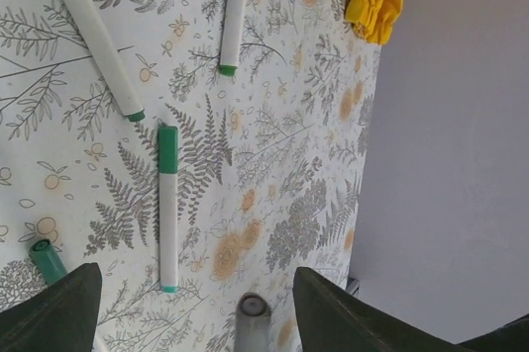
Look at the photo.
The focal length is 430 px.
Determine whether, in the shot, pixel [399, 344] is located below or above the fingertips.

Below.

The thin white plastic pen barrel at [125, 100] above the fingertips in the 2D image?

Yes.

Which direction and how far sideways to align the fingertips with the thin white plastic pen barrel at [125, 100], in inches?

Left: 1.7 inches.

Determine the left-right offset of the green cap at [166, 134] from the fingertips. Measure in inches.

Left: 0.9 inches.

